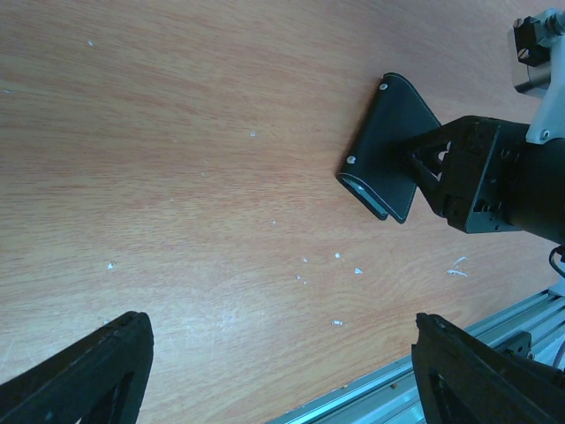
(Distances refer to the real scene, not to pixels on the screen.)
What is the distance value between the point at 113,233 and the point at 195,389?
0.109m

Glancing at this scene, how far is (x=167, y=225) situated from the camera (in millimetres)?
194

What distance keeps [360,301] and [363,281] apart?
17mm

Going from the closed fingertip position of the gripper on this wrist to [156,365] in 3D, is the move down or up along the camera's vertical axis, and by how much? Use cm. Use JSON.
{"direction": "down", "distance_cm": 5.5}

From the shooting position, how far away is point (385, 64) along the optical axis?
11.72 inches

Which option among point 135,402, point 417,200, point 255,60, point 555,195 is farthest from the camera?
point 417,200

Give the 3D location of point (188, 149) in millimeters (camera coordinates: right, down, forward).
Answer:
(-53, -34, 199)

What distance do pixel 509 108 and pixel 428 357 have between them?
1.598 ft

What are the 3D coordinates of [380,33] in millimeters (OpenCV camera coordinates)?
(86, -150, 293)

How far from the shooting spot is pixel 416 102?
11.81 inches

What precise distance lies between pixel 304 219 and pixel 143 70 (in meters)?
0.141

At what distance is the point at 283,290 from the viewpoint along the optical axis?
246 mm

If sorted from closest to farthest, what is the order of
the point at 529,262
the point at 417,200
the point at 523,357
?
1. the point at 417,200
2. the point at 523,357
3. the point at 529,262

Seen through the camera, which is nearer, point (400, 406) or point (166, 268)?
point (166, 268)

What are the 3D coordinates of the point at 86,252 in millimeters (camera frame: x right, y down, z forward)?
(-96, 21, 171)

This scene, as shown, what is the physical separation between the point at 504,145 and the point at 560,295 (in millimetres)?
627

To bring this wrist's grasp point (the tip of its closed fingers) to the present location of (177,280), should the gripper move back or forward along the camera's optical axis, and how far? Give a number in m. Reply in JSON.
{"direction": "forward", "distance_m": 0.104}

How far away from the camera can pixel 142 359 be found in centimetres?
8.9

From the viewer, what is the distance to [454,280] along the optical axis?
390 mm

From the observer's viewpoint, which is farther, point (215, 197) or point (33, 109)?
point (215, 197)

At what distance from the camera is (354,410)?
305 mm

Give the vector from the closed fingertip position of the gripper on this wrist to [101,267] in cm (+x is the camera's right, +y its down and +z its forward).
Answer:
(-9.1, -0.4, 8.0)

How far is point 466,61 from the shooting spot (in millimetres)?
379

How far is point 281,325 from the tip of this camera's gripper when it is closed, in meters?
0.159

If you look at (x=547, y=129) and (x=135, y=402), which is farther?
(x=547, y=129)

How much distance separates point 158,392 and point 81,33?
19.4 cm

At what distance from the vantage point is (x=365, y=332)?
0.303 meters
